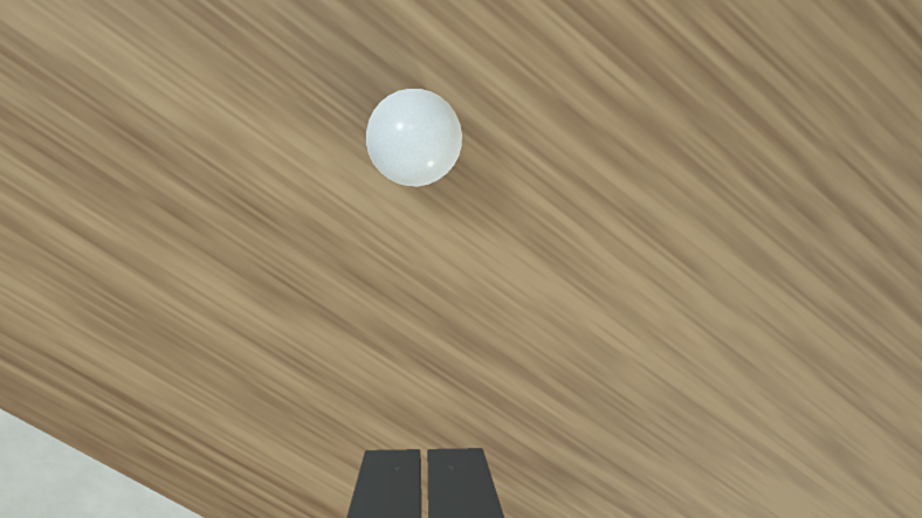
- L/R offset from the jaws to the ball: left by 2mm
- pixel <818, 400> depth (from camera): 376mm
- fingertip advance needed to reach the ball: 194mm
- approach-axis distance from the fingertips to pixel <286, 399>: 232mm
